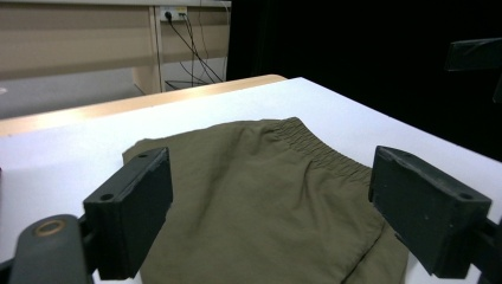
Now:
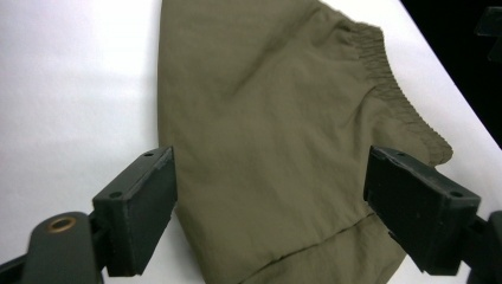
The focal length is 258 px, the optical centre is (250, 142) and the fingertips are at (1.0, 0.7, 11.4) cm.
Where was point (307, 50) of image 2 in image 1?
[247, 161]
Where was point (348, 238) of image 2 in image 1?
out of view
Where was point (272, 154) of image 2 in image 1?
[245, 261]
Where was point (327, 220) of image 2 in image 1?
out of view
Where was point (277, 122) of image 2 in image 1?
[241, 231]
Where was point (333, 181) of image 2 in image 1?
[305, 258]
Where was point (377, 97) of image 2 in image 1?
[316, 168]
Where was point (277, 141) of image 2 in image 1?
[246, 247]
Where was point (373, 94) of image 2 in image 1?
[312, 167]
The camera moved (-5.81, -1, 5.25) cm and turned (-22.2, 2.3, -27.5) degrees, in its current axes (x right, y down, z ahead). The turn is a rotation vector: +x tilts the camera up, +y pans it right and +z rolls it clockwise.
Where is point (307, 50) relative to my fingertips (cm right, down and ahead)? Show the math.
Same point in image 1: (247, 161)
Lens distortion: small
Corrected for the turn = (247, 161) rotated by (22.2, -2.3, 27.5) degrees = (252, 56)
Shift in x = 252 - 307 = -55 px
Pixels from centre = 252 - 250 = 2 px
Depth = (focal length · move right - pixels from centre · move ahead) / shift = (258 · (-5.81) - 2 · 5.25) / (-55) = (-1498.98 - 10.5) / (-55) = -1509.48 / (-55) = 27.4 cm
Right of the camera = (x - centre x) · depth / focal length = (307 - 250) · 27.4 / 258 = 6.1 cm
Down from the camera = (y - centre y) · depth / focal length = (50 - 142) · 27.4 / 258 = -9.8 cm
Offset = (right, down, depth) - fingertips = (6.1, -9.8, 27.4) - (1.0, 0.7, 11.4) = (5.1, -10.5, 16.0) cm
Is that point where the fingertips would close? no
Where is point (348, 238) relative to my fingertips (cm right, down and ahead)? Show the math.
Same point in image 1: out of view, so can't triangulate
Depth ≈ 18.4 cm
Right of the camera = (x - centre x) · depth / focal length = (348 - 250) · 18.4 / 258 = 7.0 cm
Down from the camera = (y - centre y) · depth / focal length = (238 - 142) · 18.4 / 258 = 6.8 cm
Offset = (right, down, depth) - fingertips = (7.0, 6.8, 18.4) - (1.0, 0.7, 11.4) = (6.0, 6.1, 7.0) cm
Is that point where the fingertips would close? no
